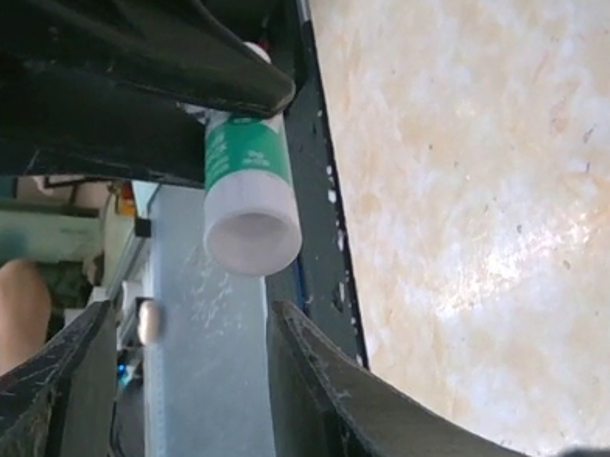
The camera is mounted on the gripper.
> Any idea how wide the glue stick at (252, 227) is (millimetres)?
The real-world width of the glue stick at (252, 227) is close to 18 mm.
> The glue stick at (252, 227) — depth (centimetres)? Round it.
The distance between the lens and the glue stick at (252, 227) is 13 cm.
